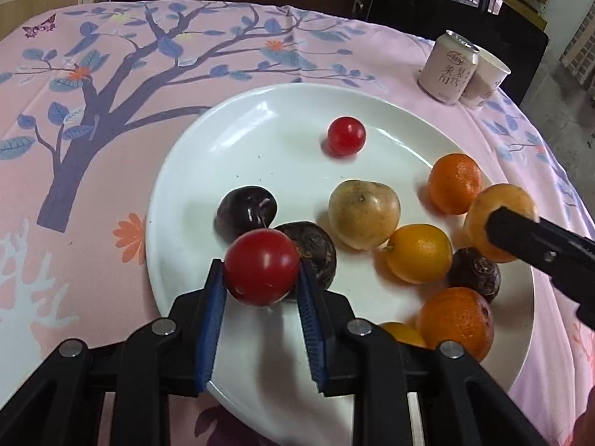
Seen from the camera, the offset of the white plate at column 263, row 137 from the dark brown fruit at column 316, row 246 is 2 cm left, 6 cm up and 7 cm forward.
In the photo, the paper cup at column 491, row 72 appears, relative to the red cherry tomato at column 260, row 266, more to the right.
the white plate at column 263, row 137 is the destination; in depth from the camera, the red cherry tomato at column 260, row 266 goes farther
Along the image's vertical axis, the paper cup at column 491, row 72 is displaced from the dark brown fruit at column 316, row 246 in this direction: up.
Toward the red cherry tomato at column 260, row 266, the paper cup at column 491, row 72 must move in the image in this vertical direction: down.
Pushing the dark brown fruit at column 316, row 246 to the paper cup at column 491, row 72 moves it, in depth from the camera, farther
